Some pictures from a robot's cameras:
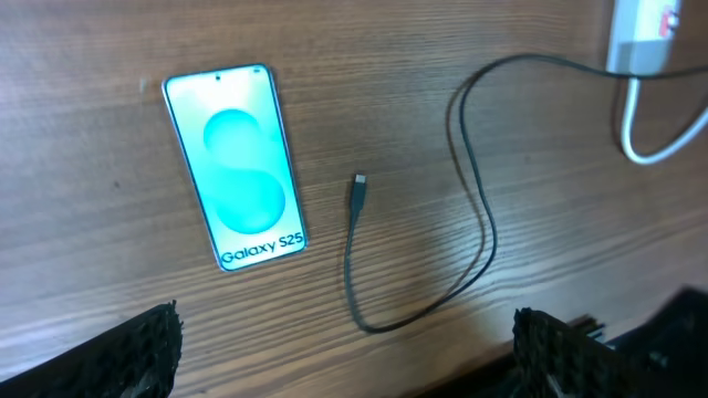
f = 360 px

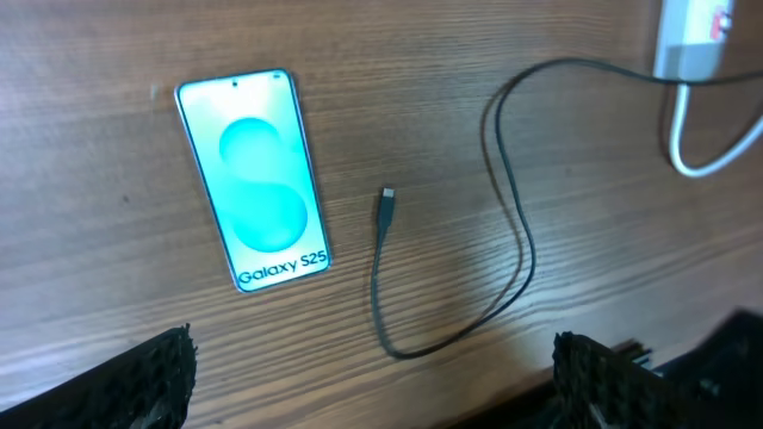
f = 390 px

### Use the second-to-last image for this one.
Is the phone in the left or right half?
left

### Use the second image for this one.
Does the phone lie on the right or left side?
left

